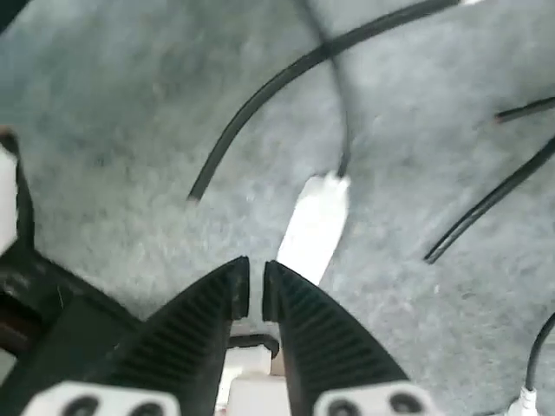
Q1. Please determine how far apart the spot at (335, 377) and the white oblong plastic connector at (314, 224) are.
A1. The straight-line distance between the spot at (335, 377) and the white oblong plastic connector at (314, 224) is 11.9 cm.

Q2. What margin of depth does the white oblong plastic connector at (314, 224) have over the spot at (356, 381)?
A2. The extra depth of the white oblong plastic connector at (314, 224) over the spot at (356, 381) is 11.7 cm.

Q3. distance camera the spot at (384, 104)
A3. The spot at (384, 104) appears at a camera distance of 16.3 cm.

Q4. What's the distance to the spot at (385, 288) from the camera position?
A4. The estimated depth of the spot at (385, 288) from the camera is 22.4 cm.

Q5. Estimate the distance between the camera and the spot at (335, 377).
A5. The range from the camera to the spot at (335, 377) is 8.3 cm.

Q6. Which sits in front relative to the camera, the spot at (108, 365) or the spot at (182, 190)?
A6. In the comparison between the spot at (108, 365) and the spot at (182, 190), the closer to the camera is the spot at (108, 365).

